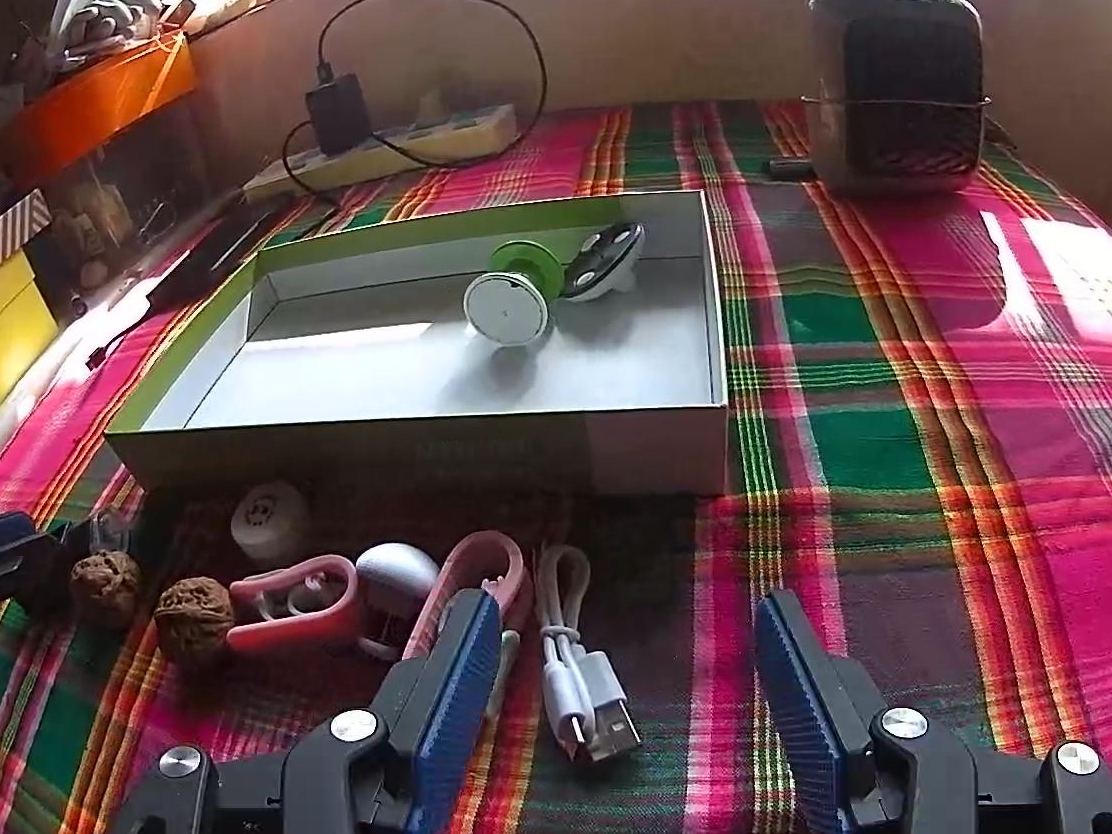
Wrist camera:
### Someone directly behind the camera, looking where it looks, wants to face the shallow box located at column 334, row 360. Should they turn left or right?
left

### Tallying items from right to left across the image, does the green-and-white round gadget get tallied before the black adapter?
yes

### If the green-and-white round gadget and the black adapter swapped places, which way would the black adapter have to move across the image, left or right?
right

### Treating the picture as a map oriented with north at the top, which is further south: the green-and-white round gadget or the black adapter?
the green-and-white round gadget

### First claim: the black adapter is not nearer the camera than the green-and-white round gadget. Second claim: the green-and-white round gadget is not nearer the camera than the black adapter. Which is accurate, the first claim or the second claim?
the first claim

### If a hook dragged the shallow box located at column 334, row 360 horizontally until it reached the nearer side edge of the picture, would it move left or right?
left

